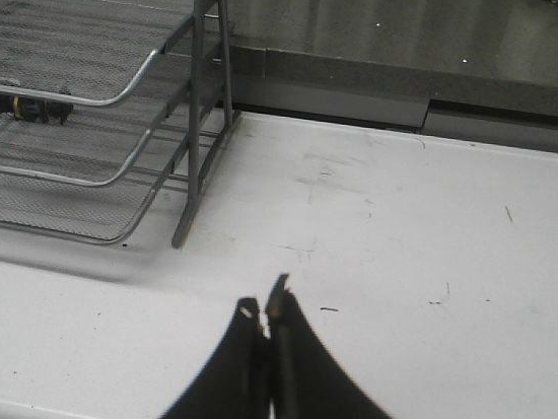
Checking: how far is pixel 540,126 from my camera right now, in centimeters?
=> 66.9
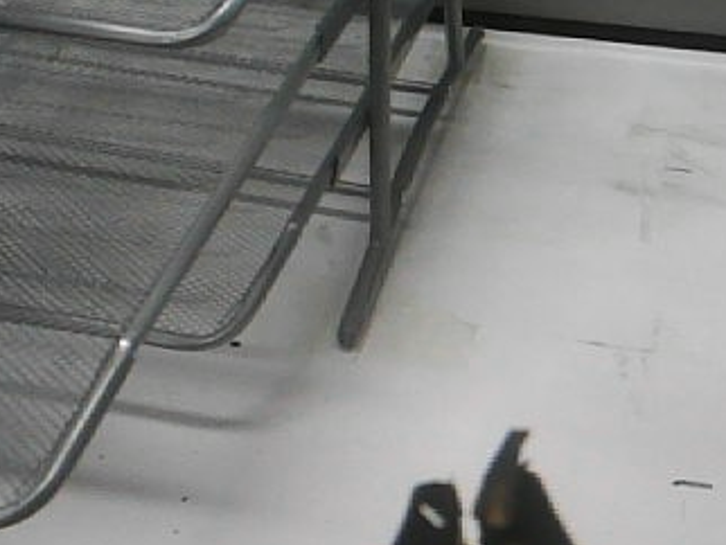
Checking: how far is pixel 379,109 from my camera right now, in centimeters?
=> 48.4
